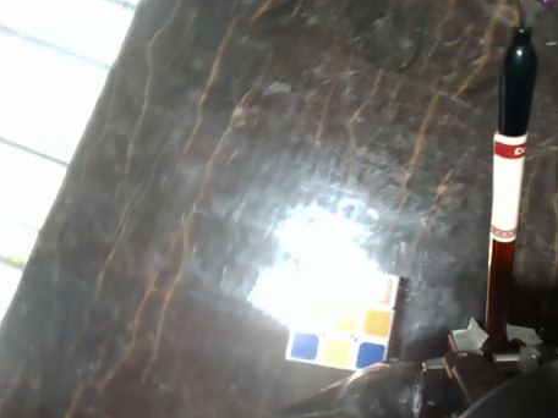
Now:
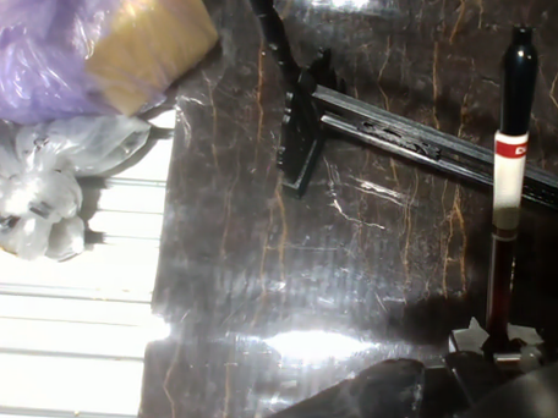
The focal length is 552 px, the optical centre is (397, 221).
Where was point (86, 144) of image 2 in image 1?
out of view
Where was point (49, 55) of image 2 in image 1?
out of view
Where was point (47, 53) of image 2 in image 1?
out of view
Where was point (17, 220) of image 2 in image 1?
out of view
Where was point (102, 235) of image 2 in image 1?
out of view
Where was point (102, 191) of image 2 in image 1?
out of view
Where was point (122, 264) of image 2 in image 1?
out of view
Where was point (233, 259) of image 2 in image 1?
out of view
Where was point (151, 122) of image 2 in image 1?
out of view
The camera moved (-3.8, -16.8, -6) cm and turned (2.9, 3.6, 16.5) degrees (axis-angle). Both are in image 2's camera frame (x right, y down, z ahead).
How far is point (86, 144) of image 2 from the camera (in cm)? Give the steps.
In image 1: out of view, so can't triangulate
Depth ≈ 40.7 cm
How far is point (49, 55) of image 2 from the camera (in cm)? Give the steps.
In image 1: out of view, so can't triangulate
Depth ≈ 36.0 cm
